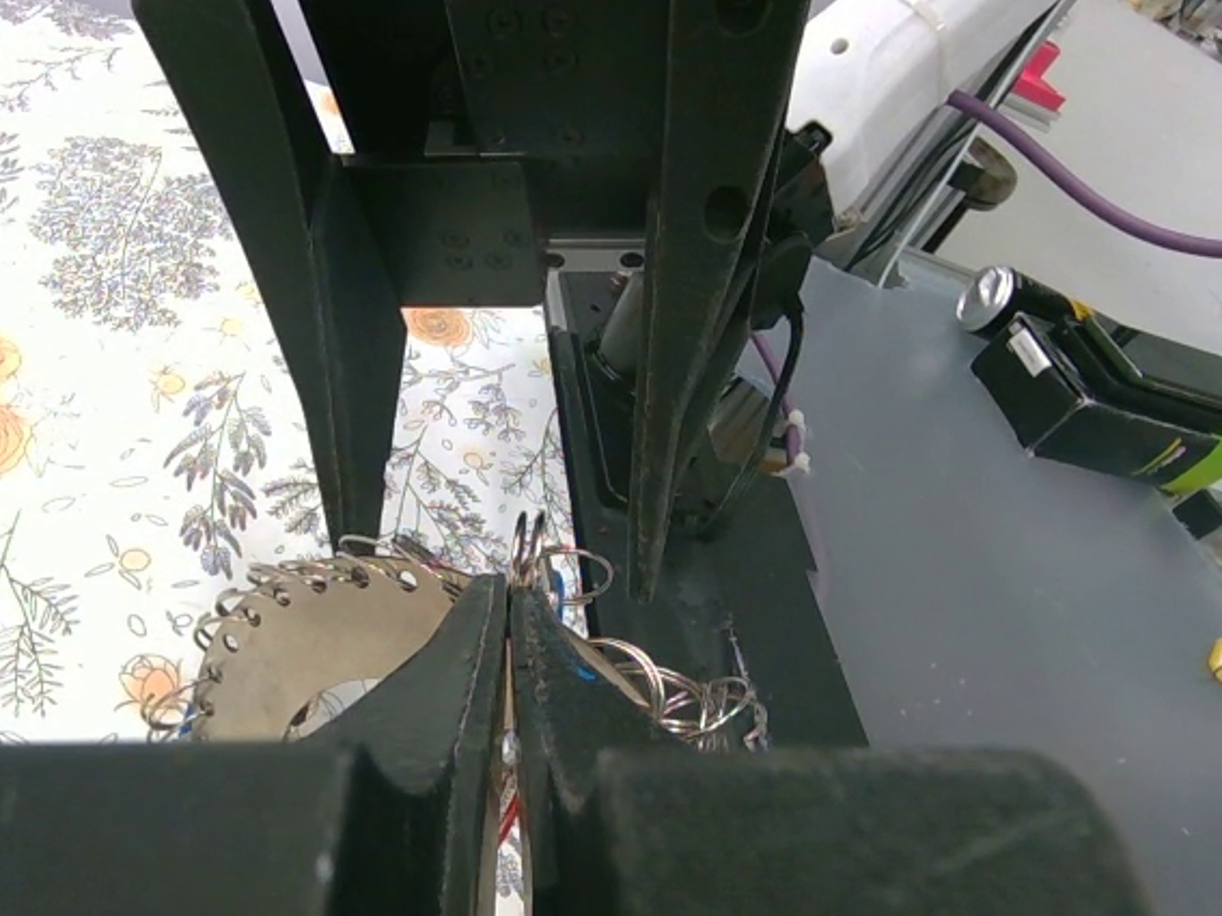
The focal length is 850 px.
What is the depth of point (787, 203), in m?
0.35
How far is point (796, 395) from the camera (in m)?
0.52
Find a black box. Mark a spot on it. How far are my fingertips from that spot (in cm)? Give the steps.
Where the fingertips would meet: at (507, 601), depth ≈ 14.9 cm
Black box: at (1061, 421), depth ≈ 57.0 cm
Forward = object depth - fingertip depth = 57.0 - 14.9 = 42.1 cm
Right of the fingertips ≈ 37.4 cm
Down from the fingertips ≈ -7.1 cm
Straight-line distance = √(forward² + right² + down²) = √(42.1² + 37.4² + (-7.1)²) = 56.8 cm
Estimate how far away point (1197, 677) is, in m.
0.48
